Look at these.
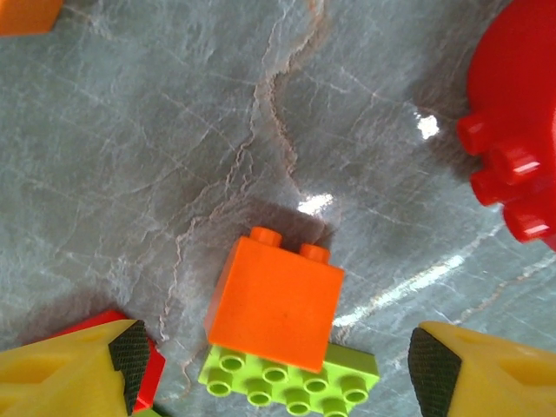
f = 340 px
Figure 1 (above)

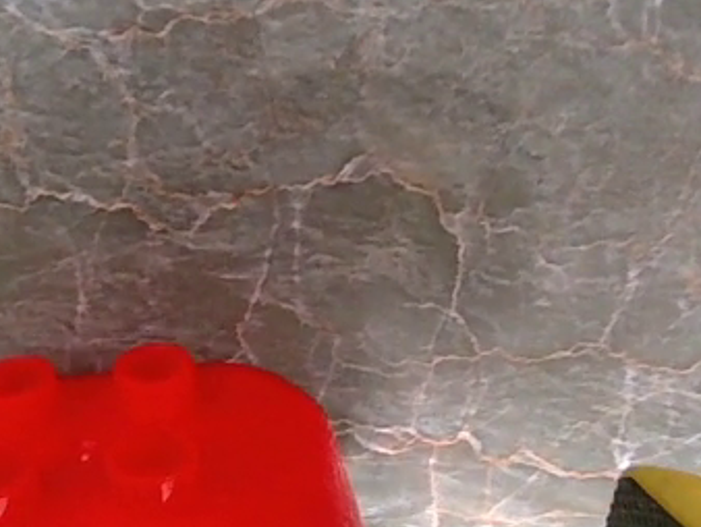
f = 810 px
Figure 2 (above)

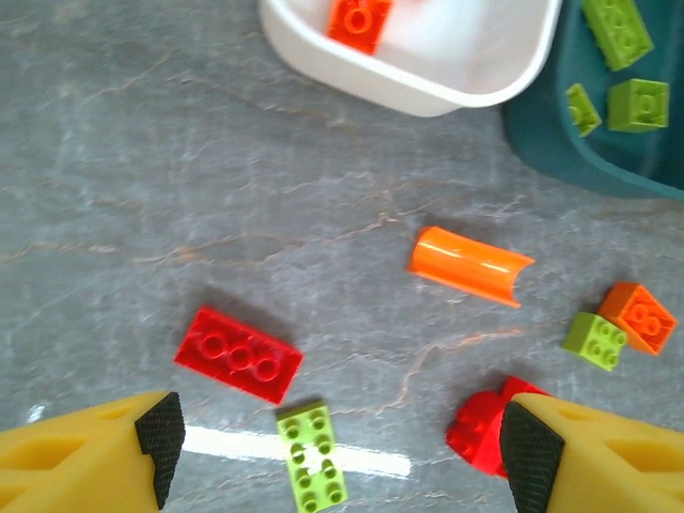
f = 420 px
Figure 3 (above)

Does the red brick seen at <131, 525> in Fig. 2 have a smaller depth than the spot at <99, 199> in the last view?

Yes.

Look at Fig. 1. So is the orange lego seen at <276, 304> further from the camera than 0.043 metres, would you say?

Yes.

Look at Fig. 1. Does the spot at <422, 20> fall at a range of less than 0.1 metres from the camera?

Yes.

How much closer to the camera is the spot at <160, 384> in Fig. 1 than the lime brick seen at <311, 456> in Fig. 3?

0.105 metres.

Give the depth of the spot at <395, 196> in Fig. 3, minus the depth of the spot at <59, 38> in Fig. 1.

0.195 metres.

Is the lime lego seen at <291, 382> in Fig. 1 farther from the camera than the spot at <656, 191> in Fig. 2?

Yes.

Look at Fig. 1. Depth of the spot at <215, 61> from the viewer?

0.082 metres.

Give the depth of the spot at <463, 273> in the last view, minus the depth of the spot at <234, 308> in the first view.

0.179 metres.

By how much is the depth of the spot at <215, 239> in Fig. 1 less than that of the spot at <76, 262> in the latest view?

0.118 metres.

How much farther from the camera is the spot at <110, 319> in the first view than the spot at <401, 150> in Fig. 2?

0.023 metres.

